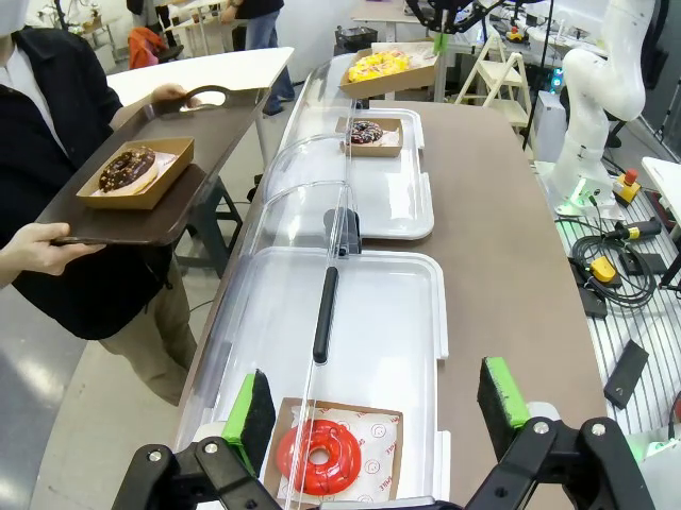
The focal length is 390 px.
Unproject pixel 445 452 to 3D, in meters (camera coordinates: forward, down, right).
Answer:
(0.397, 0.222, 0.122)

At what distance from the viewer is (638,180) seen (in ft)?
6.932

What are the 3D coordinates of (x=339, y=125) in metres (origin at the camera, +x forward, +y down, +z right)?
(0.576, -0.209, 0.001)

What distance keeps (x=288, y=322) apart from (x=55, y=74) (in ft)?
1.847

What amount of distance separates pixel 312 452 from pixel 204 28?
3915mm

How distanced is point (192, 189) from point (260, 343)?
0.230 metres

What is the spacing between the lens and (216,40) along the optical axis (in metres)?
3.255

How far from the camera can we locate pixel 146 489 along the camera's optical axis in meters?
0.074

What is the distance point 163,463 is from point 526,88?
2091 mm

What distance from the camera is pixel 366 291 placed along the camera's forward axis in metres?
0.575

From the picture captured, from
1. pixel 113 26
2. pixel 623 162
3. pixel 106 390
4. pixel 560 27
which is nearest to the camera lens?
pixel 106 390

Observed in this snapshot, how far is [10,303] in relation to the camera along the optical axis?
1.678 meters

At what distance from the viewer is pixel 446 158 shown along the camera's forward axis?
80.7cm

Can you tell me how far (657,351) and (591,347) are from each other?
0.332 m

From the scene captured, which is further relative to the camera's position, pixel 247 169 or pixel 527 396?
pixel 247 169

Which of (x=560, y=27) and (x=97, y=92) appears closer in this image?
(x=97, y=92)

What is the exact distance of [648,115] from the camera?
2620 millimetres

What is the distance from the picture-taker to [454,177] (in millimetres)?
762

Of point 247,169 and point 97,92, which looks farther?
point 247,169

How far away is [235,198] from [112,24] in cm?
330.2

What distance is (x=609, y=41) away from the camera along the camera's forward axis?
580mm

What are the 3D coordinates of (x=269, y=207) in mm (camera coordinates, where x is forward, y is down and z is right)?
(487, -67, -89)

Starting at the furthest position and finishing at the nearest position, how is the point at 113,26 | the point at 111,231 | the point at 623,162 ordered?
the point at 113,26 > the point at 623,162 > the point at 111,231
